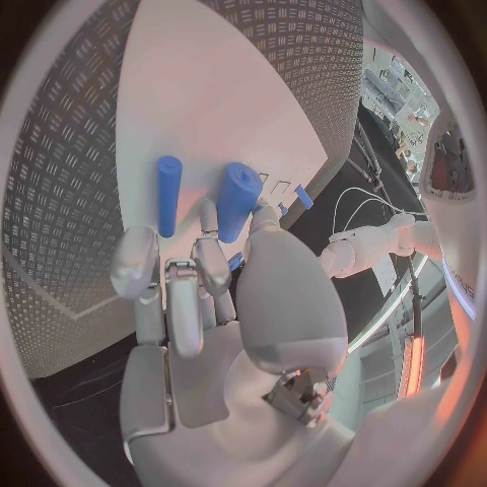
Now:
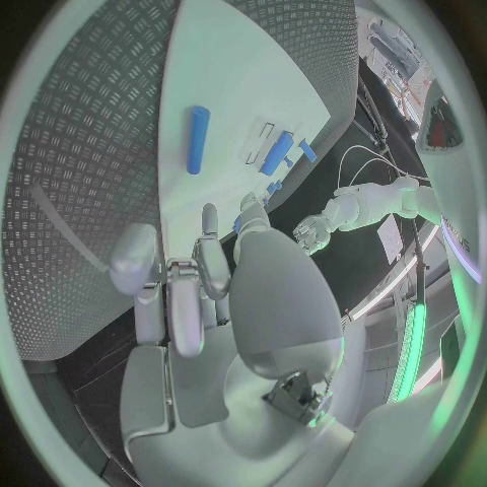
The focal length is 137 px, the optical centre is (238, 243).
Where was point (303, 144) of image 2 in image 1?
[299, 189]
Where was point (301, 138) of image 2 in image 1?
[297, 184]
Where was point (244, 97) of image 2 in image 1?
[229, 143]
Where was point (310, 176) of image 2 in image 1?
[304, 215]
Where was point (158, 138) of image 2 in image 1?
[118, 197]
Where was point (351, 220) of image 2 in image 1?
[347, 268]
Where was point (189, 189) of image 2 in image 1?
[164, 247]
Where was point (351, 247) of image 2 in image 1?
[345, 284]
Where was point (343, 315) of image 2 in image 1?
hidden
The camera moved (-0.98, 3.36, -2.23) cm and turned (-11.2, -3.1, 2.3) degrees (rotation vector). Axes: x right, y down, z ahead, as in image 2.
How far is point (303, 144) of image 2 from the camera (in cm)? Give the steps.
Match in image 1: (299, 189)
Lens distortion: too large to triangulate
Estimated depth: about 24.4 cm
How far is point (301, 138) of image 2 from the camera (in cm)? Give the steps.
Match in image 1: (297, 184)
Lens distortion: too large to triangulate
Estimated depth: about 24.6 cm
